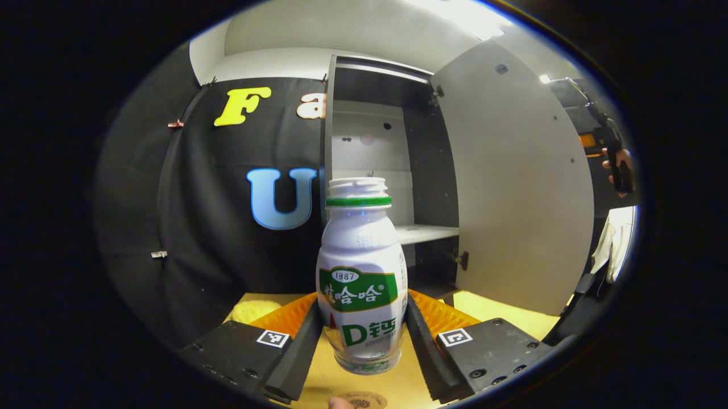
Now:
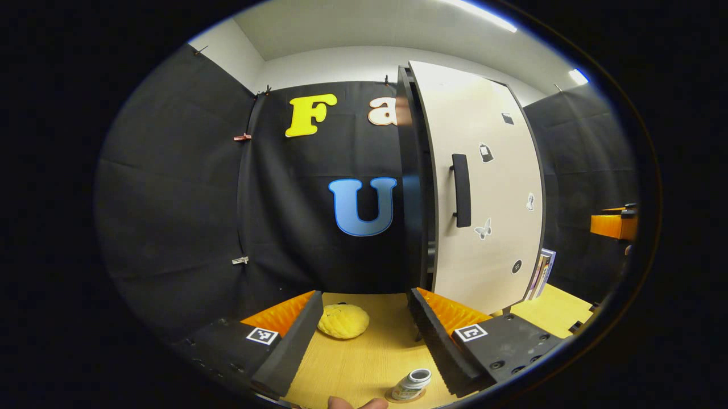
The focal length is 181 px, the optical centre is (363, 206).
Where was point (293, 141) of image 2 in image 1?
[220, 130]
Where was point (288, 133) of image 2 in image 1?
[217, 122]
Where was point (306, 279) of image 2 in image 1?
[224, 277]
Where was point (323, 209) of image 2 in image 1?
[240, 200]
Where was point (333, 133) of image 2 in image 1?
[259, 124]
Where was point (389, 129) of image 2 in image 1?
[315, 122]
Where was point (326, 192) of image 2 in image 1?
[244, 182]
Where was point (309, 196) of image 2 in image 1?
[227, 186]
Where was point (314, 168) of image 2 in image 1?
[234, 157]
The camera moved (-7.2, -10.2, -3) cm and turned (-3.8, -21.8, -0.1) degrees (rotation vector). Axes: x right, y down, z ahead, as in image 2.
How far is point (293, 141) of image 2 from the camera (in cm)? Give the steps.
In image 1: (220, 130)
Lens distortion: too large to triangulate
Depth by eye ≈ 85.7 cm
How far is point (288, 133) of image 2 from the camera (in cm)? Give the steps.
In image 1: (217, 122)
Lens distortion: too large to triangulate
Depth by eye ≈ 85.8 cm
